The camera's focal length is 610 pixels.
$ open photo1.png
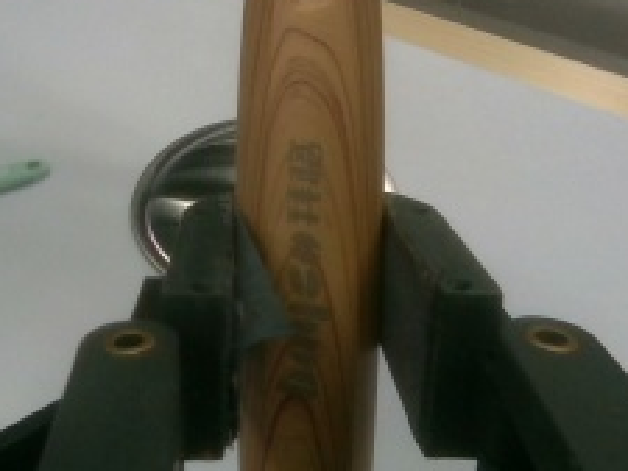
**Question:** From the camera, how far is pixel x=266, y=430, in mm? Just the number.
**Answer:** 88

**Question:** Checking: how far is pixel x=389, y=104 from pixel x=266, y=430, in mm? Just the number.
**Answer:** 347

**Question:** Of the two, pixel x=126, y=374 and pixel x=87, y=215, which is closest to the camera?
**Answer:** pixel x=126, y=374

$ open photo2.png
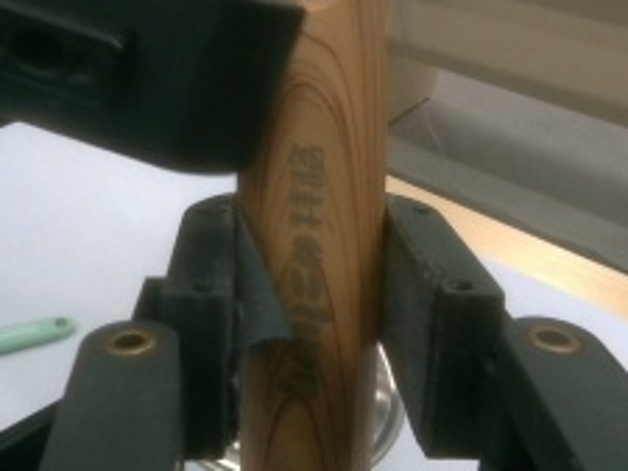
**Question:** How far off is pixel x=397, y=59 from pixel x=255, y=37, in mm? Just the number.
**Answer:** 2044

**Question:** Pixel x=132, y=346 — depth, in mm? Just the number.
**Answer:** 67

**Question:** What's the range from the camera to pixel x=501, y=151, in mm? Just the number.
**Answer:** 2173

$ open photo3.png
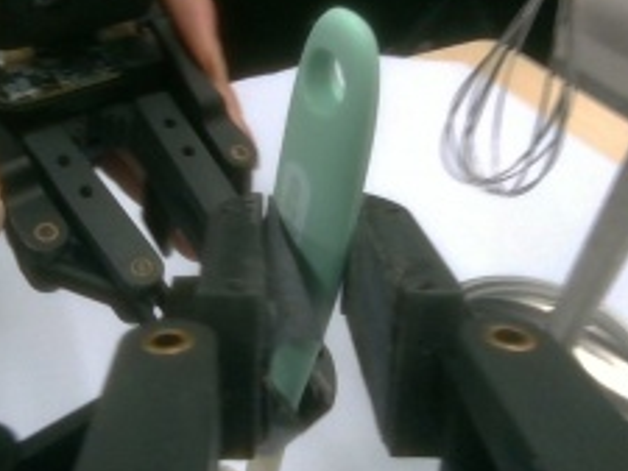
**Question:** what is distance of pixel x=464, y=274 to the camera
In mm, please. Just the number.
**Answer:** 420

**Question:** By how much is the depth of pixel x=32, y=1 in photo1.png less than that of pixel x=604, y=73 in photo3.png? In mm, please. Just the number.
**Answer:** 1517

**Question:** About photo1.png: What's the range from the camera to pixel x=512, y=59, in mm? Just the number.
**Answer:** 492

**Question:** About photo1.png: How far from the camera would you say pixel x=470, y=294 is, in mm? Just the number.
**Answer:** 73

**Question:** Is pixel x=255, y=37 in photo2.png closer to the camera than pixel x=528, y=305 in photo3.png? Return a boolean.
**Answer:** true

